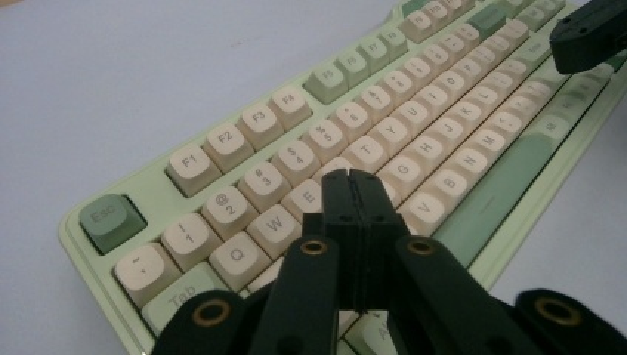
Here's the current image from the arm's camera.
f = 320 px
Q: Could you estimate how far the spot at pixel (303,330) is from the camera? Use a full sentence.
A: The distance from the camera to the spot at pixel (303,330) comes out to 0.048 metres.
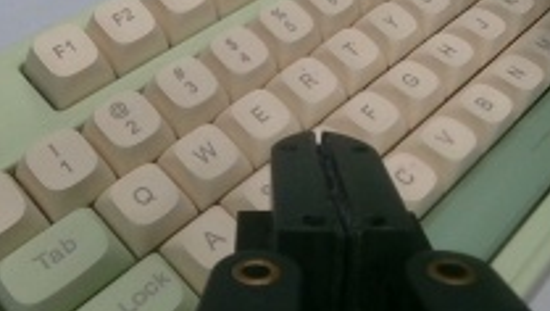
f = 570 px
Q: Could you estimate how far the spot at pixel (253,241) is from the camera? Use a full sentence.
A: The distance from the camera to the spot at pixel (253,241) comes out to 0.084 metres.
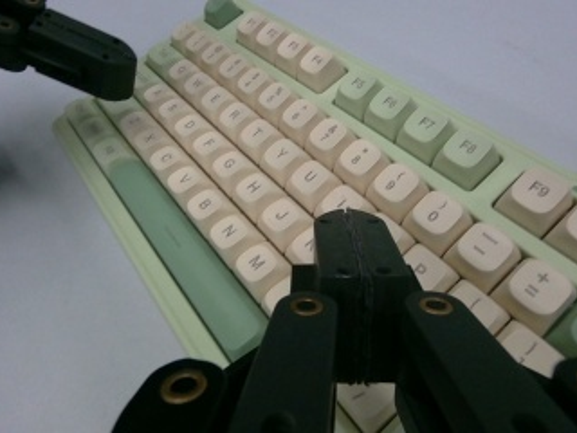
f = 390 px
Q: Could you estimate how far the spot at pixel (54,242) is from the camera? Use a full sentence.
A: The distance from the camera to the spot at pixel (54,242) comes out to 0.214 metres.
